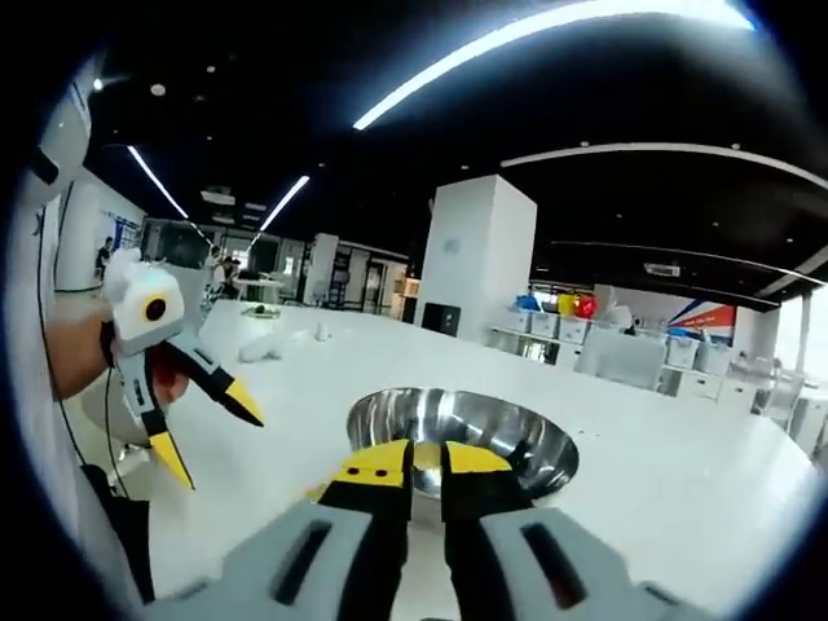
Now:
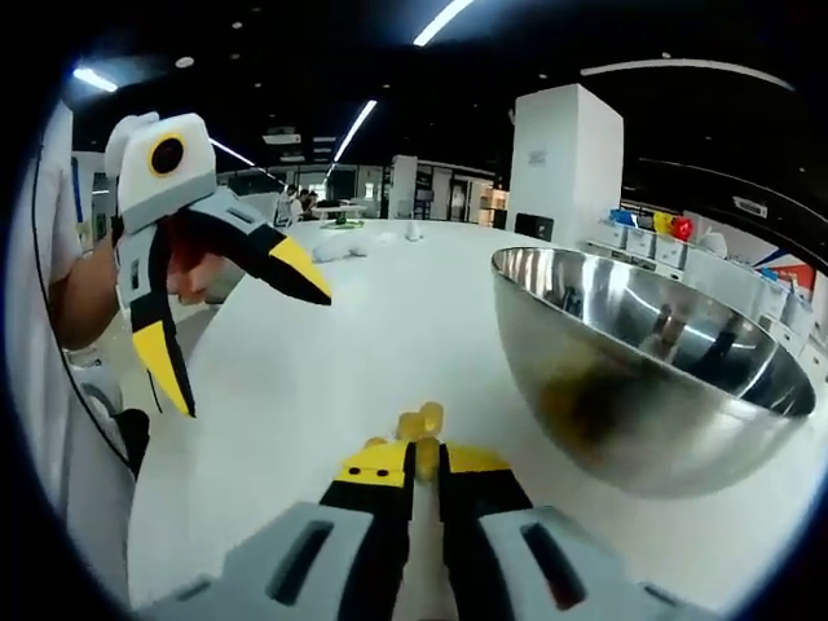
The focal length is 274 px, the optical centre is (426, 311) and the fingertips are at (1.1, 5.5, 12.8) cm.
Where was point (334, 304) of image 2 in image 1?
[266, 425]
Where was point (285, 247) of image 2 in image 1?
[235, 388]
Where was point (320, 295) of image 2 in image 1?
[257, 422]
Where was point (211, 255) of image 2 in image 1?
[180, 375]
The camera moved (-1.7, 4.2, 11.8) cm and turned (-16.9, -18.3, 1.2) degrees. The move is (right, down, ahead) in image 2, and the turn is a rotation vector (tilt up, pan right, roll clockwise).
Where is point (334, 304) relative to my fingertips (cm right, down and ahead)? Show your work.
In image 1: (266, 425)
Lens distortion: too large to triangulate
Estimated depth ≈ 28.9 cm
Right of the camera ≈ -10.1 cm
Down from the camera ≈ -0.7 cm
Offset = (right, down, depth) - fingertips = (-10.1, -0.7, 28.9) - (1.1, 5.5, 12.8) = (-11.2, -6.2, 16.1) cm
Between the fingers? no
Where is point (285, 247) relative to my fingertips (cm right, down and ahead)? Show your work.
In image 1: (235, 388)
Lens distortion: too large to triangulate
Estimated depth ≈ 14.1 cm
Right of the camera ≈ -8.2 cm
Down from the camera ≈ -3.7 cm
Offset = (right, down, depth) - fingertips = (-8.2, -3.7, 14.1) - (1.1, 5.5, 12.8) = (-9.3, -9.2, 1.3) cm
Between the fingers? no
